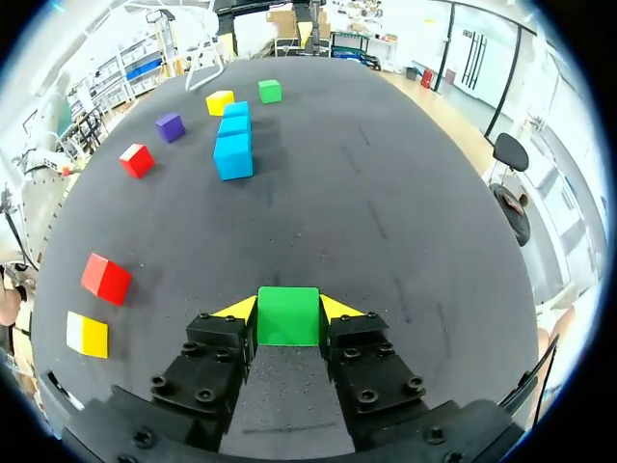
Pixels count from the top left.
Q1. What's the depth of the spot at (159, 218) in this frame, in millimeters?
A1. About 156 mm

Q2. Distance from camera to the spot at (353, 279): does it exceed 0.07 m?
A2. Yep

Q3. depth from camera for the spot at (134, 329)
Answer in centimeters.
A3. About 10.1 cm

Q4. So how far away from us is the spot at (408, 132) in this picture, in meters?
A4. About 0.236 m

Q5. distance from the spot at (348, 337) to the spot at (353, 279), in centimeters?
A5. About 6.8 cm

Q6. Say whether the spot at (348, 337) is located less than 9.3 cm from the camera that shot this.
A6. Yep

